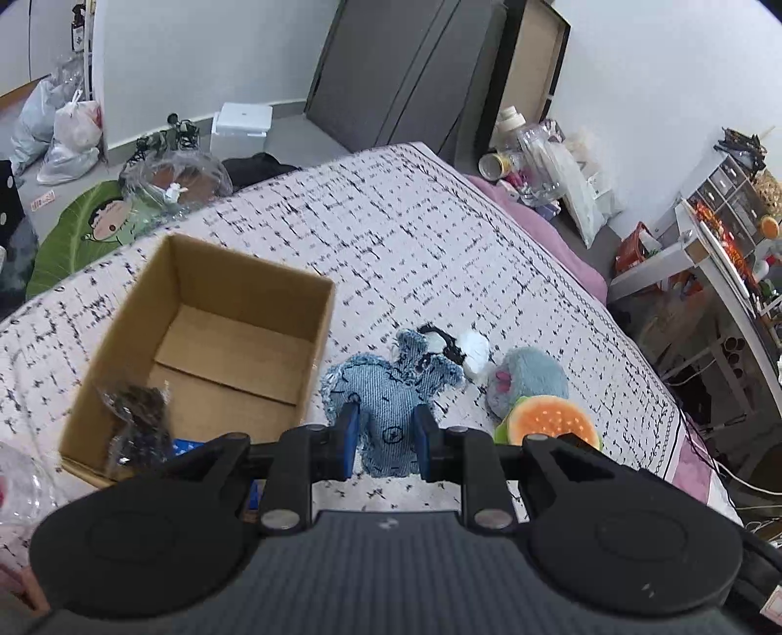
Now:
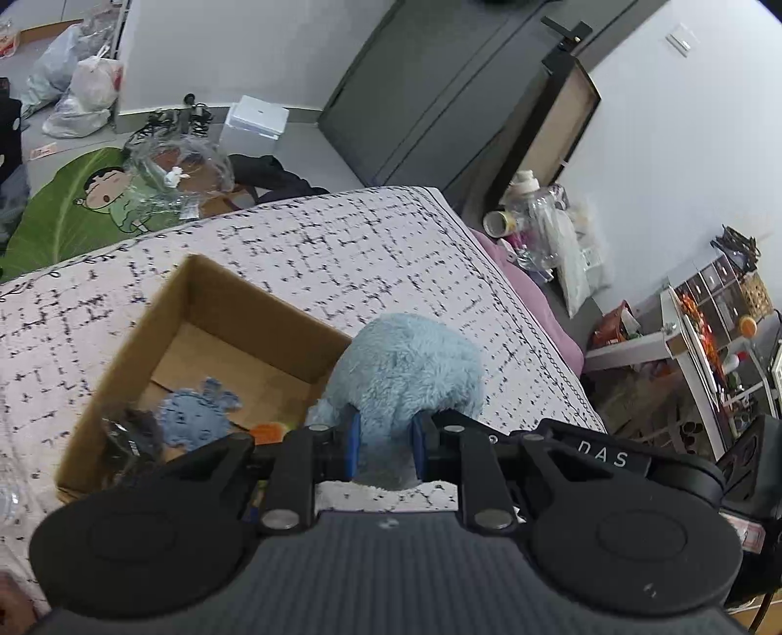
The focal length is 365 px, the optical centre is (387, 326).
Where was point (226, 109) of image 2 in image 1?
[210, 119]
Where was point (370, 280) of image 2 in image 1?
[361, 236]
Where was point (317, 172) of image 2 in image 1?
[313, 158]
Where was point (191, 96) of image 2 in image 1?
[174, 116]
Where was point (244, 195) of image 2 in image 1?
hidden
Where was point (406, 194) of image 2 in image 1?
[389, 152]
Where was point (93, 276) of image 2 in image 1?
[94, 283]
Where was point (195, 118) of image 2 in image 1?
[181, 134]
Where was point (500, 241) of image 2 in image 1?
[499, 182]
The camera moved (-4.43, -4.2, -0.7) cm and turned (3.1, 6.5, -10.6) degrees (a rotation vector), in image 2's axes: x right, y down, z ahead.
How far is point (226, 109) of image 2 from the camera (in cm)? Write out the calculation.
Same point in image 1: (210, 119)
Lens distortion: too large to triangulate
Depth by eye ≈ 108.1 cm
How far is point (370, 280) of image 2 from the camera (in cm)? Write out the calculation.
Same point in image 1: (361, 236)
Lens distortion: small
With the camera's turn undone = (361, 236) rotated by (-3.1, -6.5, 10.6) degrees = (335, 249)
Shift in x = 335 - 370 = -35 px
Pixels from centre = 335 - 387 = -52 px
Depth = (focal length · move right - pixels from centre · move ahead) / shift = (365 · (-4.43) - (-52) · (-0.7)) / (-35) = (-1616.95 - 36.4) / (-35) = -1653.35 / (-35) = 47.2 cm
